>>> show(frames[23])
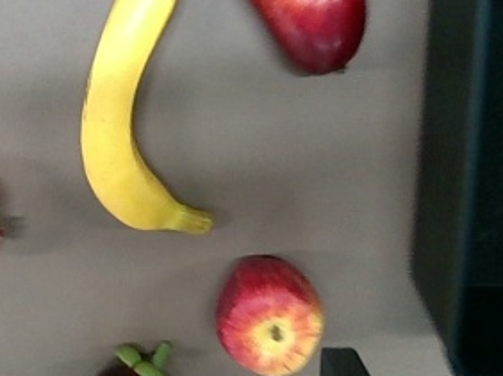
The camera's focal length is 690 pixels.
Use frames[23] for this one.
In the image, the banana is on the left.
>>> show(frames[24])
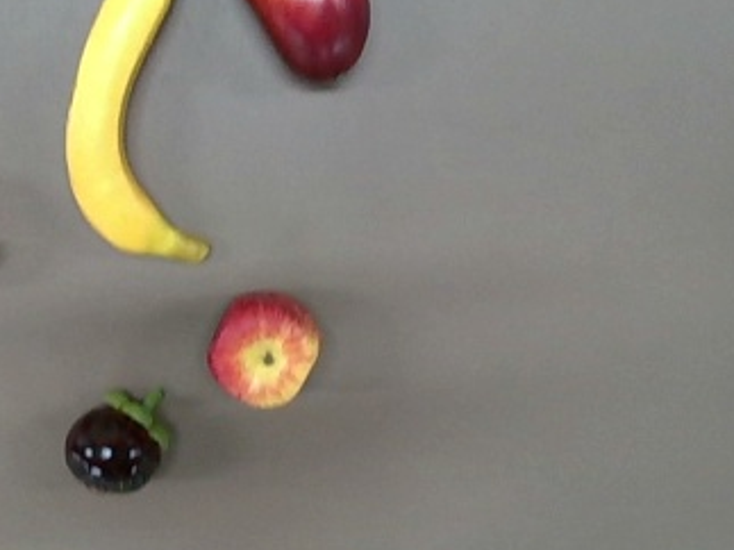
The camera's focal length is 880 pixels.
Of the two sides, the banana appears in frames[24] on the left.
